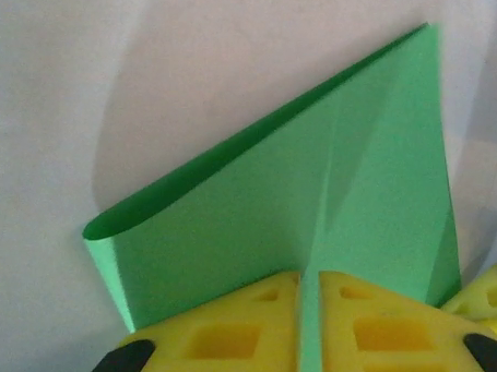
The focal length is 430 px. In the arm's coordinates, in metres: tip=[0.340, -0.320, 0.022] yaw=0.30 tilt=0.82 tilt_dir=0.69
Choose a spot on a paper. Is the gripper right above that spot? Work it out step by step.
Paper: at (355, 167)
Spot straight below the gripper: (296, 286)
Error right in the image ≈ 0.017 m
Error up in the image ≈ 0.024 m
Image right, in the arm's axes = (cos(yaw), sin(yaw)) = (cos(0.30), sin(0.30)) = (0.955, 0.296)
Image up, in the arm's axes = (-sin(yaw), cos(yaw)) = (-0.296, 0.955)
Move = error right × image right + error up × image up = 0.017 × (0.955, 0.296) + 0.024 × (-0.296, 0.955) = (0.009, 0.028) m
New position = tip + move = (0.340, -0.320) + (0.009, 0.028) = (0.349, -0.292) m
Distance to move = √(0.009² + 0.028²) = 0.029 m
Lined up (within 0.02 m)? 0.029 ≥ 0.02, so no
